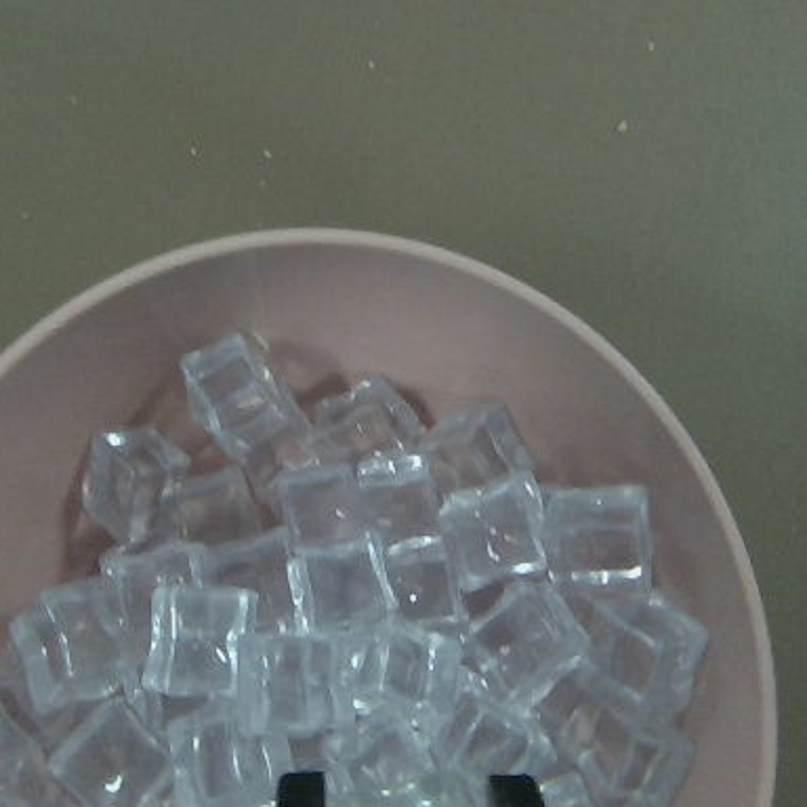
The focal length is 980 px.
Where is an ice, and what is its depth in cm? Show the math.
Location: (200, 623)
Endpoints: (193, 695), (205, 586)
Size in pixels = √((205 - 193)² + (695 - 586)²) = 110 px
Actual size ≈ 2.5 cm
Distance = focal length · actual size / size in pixels = 980 · 2.5 / 110 = 22.3 cm
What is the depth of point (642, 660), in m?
0.245
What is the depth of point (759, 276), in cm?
34.6
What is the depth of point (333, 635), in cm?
24.0
